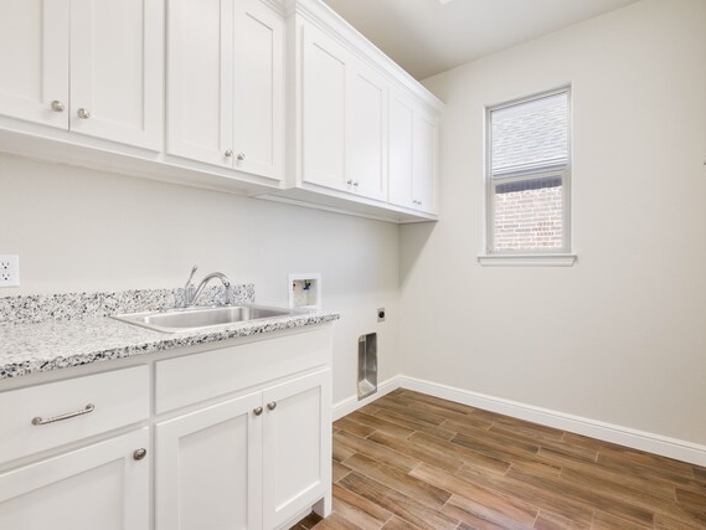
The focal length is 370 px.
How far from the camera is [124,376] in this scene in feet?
3.24

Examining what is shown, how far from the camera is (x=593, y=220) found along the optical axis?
7.90 ft

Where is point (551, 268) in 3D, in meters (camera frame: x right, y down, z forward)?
(1.37, 0.03, 2.56)

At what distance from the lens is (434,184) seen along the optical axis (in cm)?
300

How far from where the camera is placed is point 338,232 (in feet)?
8.71

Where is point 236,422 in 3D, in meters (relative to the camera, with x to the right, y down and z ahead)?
(-0.41, 0.55, 1.27)

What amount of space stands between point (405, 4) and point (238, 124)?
4.77 ft

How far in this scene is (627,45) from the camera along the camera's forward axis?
2309 mm

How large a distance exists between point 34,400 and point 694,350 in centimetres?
297

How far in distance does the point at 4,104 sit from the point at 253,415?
48.0 inches

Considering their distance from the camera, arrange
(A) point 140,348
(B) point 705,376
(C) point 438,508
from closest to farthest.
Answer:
1. (A) point 140,348
2. (C) point 438,508
3. (B) point 705,376

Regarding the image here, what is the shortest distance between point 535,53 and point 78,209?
2.96 metres

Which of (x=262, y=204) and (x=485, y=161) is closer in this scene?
(x=262, y=204)

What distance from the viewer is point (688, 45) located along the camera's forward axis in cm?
213

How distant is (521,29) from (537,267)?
1.63 meters

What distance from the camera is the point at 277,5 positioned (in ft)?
5.70

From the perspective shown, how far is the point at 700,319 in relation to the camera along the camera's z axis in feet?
6.90

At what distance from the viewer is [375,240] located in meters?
3.02

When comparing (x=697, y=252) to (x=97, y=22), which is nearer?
(x=97, y=22)

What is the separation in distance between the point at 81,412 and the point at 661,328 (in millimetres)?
2824

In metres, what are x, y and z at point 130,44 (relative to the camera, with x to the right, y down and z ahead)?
(-0.78, -0.77, 1.27)

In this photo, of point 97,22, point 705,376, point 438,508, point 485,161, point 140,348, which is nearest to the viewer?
point 140,348

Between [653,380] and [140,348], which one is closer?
[140,348]
